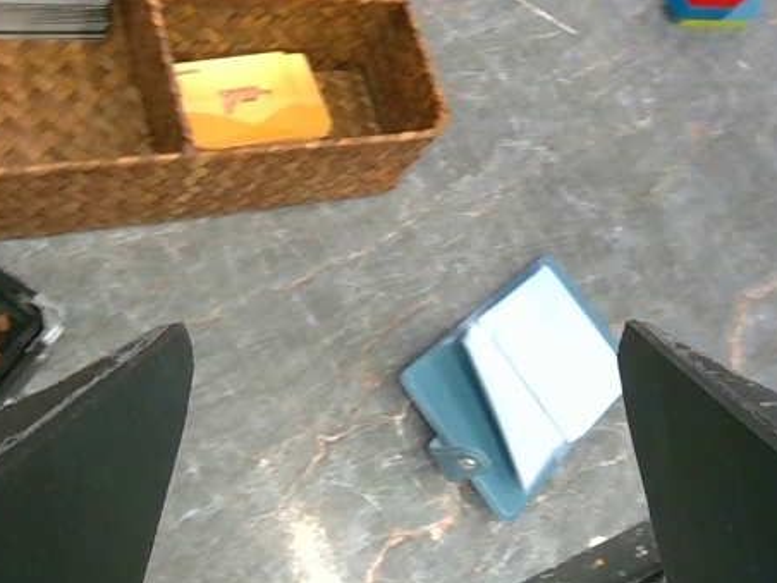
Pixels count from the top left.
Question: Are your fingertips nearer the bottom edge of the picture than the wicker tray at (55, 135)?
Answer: Yes.

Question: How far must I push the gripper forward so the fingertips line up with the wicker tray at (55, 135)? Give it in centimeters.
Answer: 22.9 cm.

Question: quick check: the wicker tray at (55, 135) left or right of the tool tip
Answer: Left.

